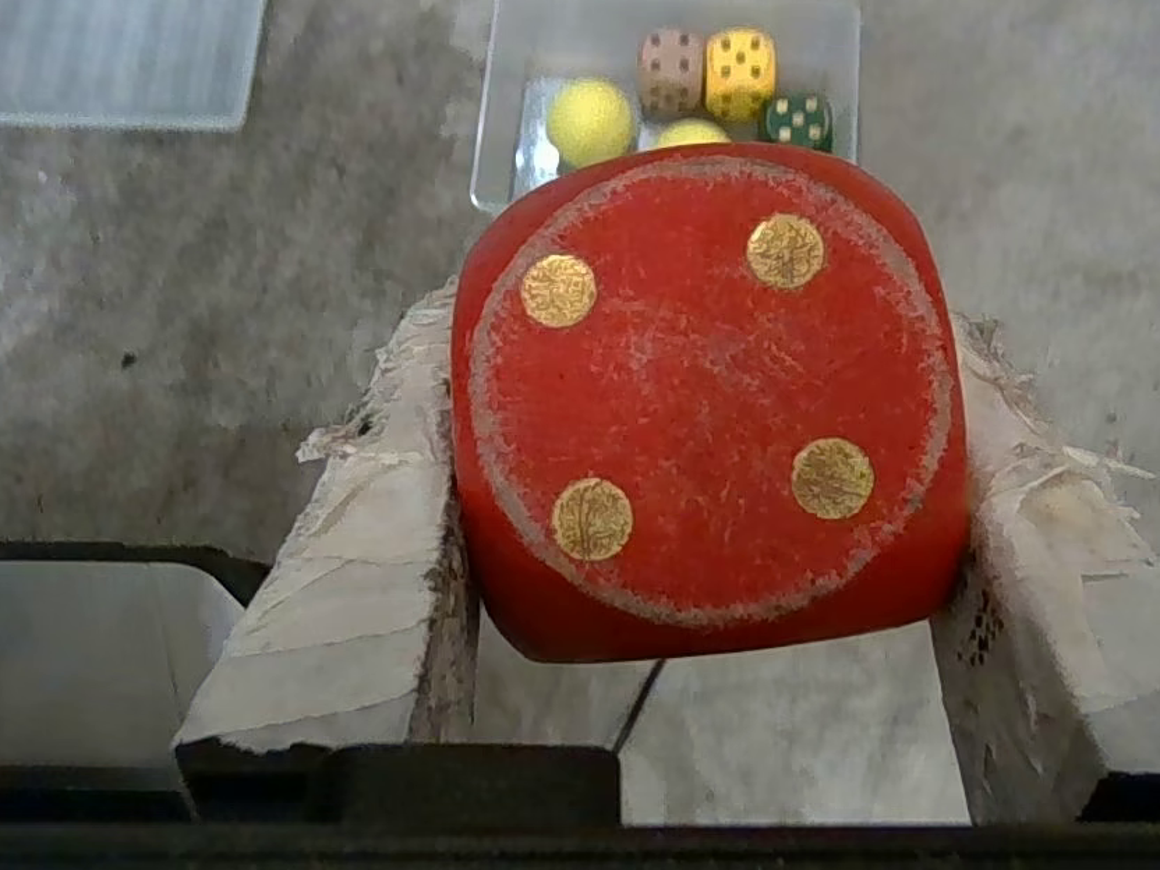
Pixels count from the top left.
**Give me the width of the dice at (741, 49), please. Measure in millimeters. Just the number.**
52

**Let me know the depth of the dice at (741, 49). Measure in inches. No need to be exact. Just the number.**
26

